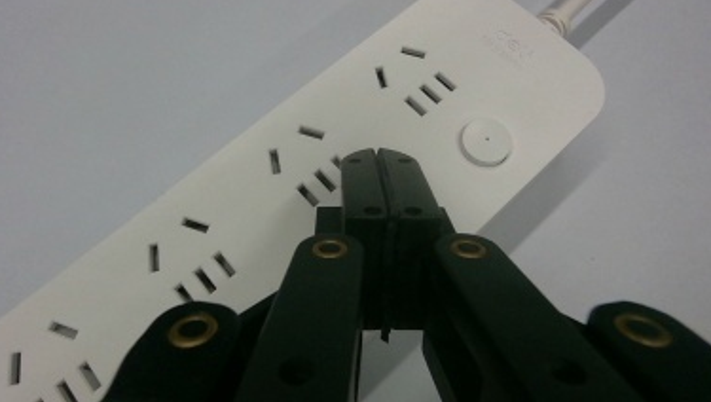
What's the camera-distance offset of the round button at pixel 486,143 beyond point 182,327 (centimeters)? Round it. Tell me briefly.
Estimated 6 cm.

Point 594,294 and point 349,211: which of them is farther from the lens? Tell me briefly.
Point 594,294.

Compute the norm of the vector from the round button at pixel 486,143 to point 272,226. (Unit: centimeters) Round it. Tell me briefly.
Around 7 cm.

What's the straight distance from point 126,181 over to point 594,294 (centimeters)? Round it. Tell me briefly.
Straight line: 17 cm.

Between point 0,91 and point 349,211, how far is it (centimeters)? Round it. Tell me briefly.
approx 17 cm

